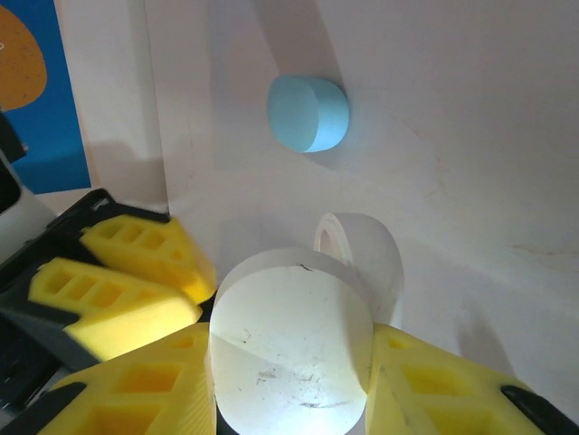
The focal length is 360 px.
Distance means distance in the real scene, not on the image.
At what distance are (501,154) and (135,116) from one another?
67.4cm

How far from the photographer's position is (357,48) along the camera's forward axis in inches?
7.20

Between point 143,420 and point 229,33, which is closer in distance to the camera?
point 143,420

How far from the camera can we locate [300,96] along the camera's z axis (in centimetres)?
19.2

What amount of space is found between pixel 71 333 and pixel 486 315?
0.157 metres

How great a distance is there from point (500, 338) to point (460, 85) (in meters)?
0.103

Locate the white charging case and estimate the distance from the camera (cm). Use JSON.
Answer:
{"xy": [289, 335], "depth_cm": 8.0}

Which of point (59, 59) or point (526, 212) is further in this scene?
point (59, 59)

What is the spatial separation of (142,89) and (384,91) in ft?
2.001

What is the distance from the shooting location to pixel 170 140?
585 millimetres

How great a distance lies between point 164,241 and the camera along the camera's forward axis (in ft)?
0.484

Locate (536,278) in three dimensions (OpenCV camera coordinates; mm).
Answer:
(90, 22, 127)

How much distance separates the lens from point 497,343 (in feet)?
0.475

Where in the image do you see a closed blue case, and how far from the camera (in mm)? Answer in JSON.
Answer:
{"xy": [308, 113], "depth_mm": 188}

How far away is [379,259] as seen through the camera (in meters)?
0.098

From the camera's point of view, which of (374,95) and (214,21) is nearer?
(374,95)

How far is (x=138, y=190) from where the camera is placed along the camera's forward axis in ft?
2.360

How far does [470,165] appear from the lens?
14.1cm

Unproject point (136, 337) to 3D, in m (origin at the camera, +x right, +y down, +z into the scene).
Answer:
(-0.053, 0.042, 0.123)
